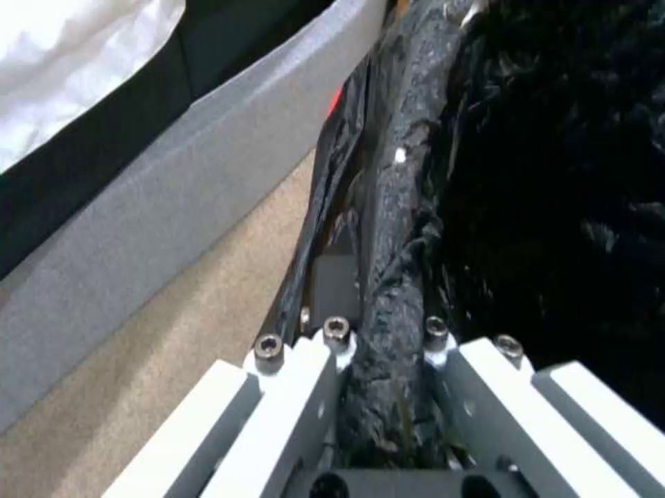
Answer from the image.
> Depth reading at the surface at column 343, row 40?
About 67.8cm.
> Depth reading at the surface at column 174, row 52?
About 41.9cm.
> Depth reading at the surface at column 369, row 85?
About 15.6cm.
